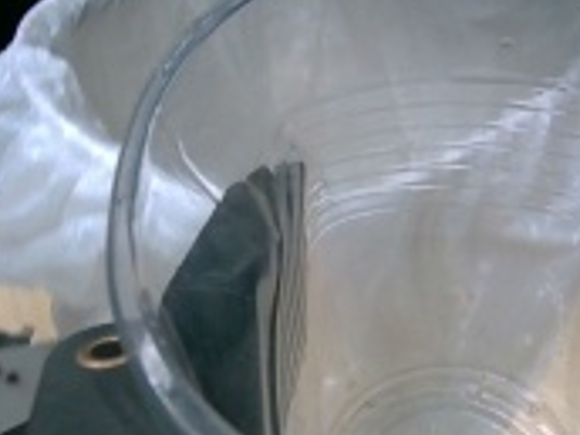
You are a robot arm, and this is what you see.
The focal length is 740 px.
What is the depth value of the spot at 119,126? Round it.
About 34cm from the camera.

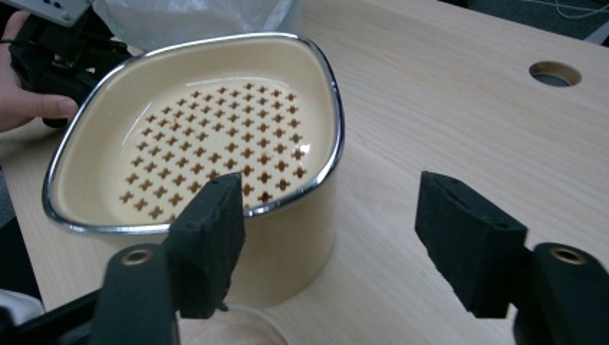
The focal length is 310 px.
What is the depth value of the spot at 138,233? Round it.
About 12cm from the camera.

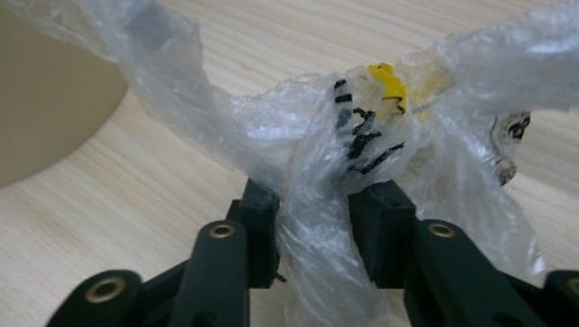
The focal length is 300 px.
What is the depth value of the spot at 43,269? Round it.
About 12cm from the camera.

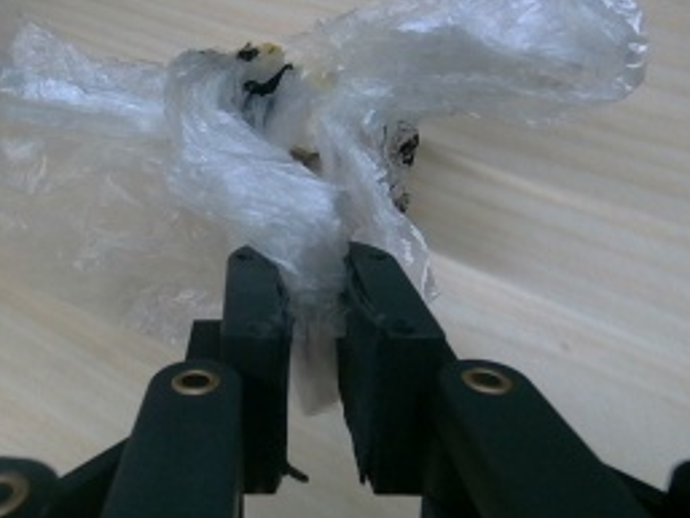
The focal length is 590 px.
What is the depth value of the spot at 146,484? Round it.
About 5cm from the camera.

